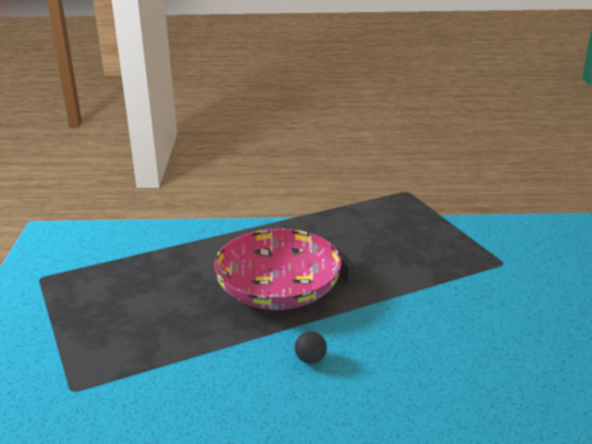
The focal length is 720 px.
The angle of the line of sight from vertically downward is 61°.
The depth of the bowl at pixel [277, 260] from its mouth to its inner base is 4 centimetres.
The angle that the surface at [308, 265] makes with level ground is 30°.
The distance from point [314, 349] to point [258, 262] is 24 centimetres.
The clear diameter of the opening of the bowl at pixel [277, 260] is 17 centimetres.
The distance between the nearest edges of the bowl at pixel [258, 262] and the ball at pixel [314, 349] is 6 centimetres.
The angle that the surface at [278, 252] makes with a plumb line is 51°.
